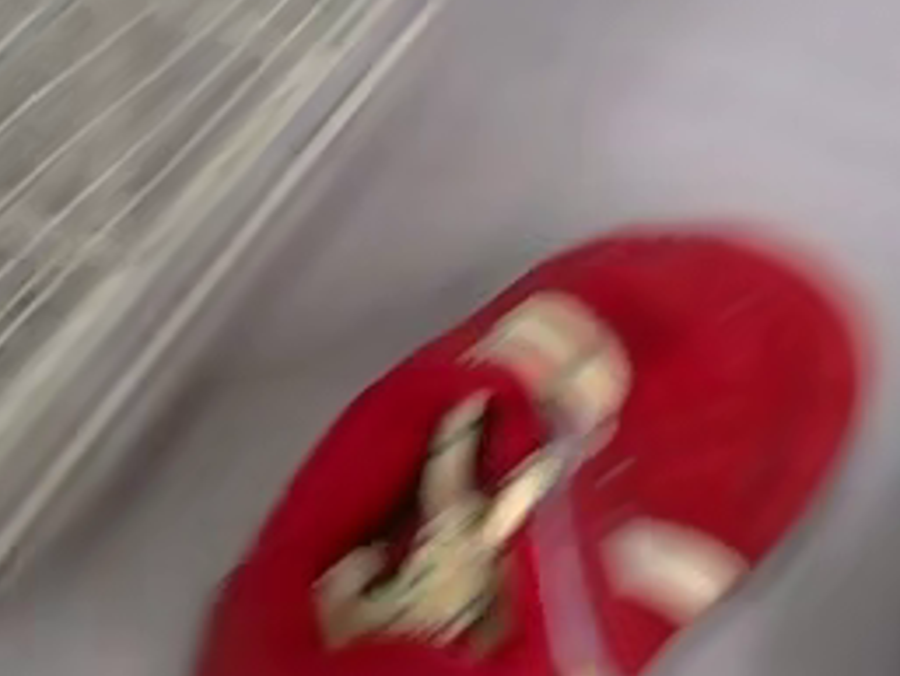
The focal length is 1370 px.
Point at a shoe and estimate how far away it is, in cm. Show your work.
Pixel: (586, 460)
Edges: (354, 401), (643, 671)
Size in the image = sqrt((643 - 354)^2 + (671 - 401)^2) = 396 px
Real size: about 6.5 cm
Distance from the camera = focal length * real size / size in the image = 1370 * 6.5 / 396 = 22.5 cm
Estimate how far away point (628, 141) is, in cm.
32.0
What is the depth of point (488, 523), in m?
0.203
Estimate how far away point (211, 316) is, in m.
0.280
